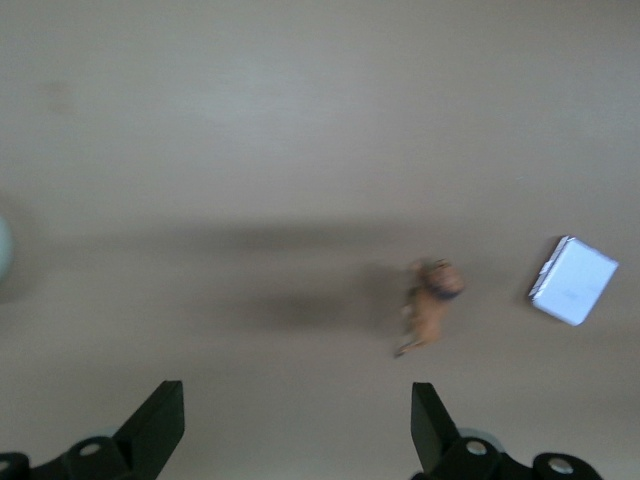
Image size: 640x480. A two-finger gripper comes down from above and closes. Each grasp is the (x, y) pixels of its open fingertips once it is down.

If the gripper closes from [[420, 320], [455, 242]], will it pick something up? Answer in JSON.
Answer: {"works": false, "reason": "slips"}

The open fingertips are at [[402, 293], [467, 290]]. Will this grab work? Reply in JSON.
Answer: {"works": true}

